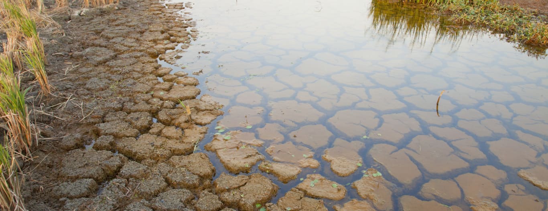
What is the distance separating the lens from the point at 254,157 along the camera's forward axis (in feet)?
8.93

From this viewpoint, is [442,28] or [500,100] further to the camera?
[442,28]

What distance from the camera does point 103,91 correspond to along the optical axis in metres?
3.63

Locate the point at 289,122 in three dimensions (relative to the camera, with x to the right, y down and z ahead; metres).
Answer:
(0.15, 0.16, 3.29)

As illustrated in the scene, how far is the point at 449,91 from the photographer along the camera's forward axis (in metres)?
3.93

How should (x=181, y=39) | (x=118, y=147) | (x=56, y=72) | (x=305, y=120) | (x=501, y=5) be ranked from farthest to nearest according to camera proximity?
(x=501, y=5) → (x=181, y=39) → (x=56, y=72) → (x=305, y=120) → (x=118, y=147)

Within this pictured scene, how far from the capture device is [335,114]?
3.46 m

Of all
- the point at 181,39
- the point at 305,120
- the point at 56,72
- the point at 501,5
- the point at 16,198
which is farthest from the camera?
the point at 501,5

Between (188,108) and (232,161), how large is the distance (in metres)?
0.80

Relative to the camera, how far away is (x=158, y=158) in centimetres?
263

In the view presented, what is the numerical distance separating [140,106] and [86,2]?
480 cm

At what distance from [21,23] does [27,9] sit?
191 centimetres

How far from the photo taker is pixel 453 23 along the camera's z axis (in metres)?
6.59

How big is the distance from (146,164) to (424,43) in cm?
480

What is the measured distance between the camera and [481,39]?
5828 millimetres

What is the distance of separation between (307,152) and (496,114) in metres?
2.12

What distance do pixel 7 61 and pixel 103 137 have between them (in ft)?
3.88

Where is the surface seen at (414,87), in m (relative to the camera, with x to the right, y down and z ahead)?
(1.66, -0.21, 4.03)

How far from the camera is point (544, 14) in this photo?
21.4 feet

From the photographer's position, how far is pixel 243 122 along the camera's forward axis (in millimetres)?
3252

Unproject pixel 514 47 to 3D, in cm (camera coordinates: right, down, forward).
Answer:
(382, -92, 541)

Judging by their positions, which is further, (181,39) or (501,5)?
(501,5)
